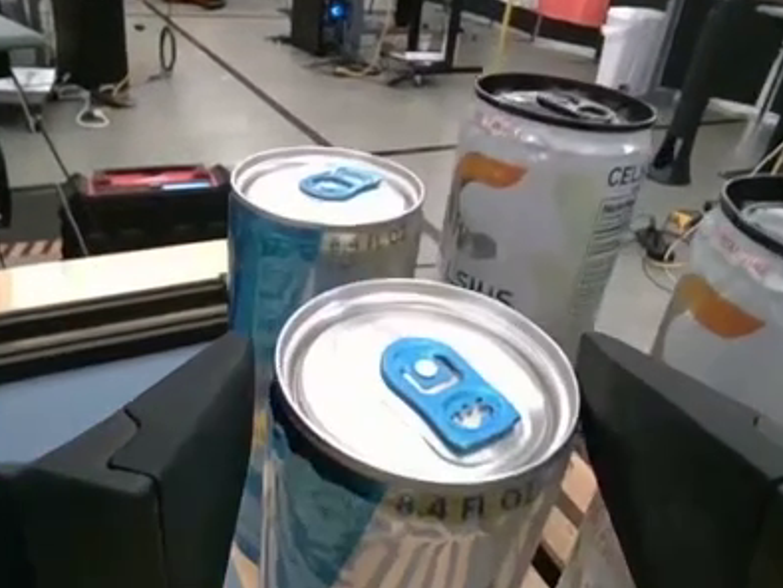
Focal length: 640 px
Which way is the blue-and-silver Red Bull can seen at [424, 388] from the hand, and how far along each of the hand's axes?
left by 0.1 centimetres, then down by 0.0 centimetres, then back by 0.8 centimetres

